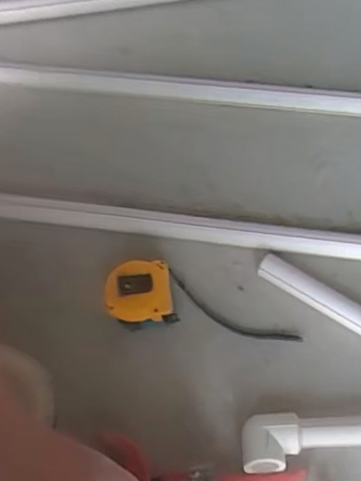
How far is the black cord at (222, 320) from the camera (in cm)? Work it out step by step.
Edges: (169, 271), (302, 341)
Actual size ≈ 15.0 cm
Size in the image = √((302 - 169)² + (341 - 271)²) = 150 px
Focal length ≈ 560 px
Depth = focal length × actual size / size in the image = 560 × 15.0 / 150 = 56.0 cm
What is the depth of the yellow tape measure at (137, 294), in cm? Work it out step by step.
Edges: (103, 294), (172, 295)
Actual size ≈ 6.8 cm
Size in the image = √((172 - 103)² + (295 - 294)²) = 69 px
Depth = focal length × actual size / size in the image = 560 × 6.8 / 69 = 55.2 cm
